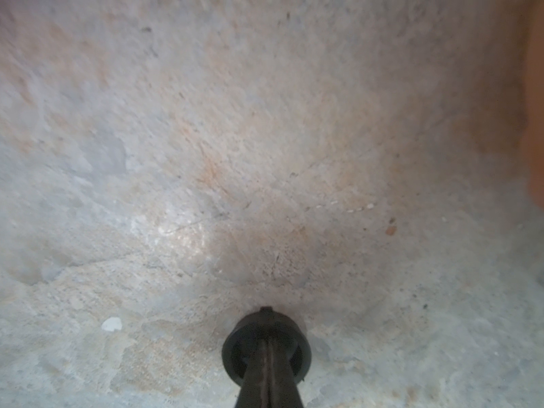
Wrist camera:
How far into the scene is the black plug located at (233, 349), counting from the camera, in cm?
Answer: 8.9 centimetres.
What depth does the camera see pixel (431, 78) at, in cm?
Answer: 7.5 centimetres.
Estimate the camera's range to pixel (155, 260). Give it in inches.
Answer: 3.4 inches.
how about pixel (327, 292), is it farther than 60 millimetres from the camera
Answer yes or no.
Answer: Yes.
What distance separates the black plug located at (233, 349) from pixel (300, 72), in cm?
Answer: 9.7 centimetres.
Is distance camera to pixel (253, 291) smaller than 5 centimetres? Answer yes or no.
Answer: No.
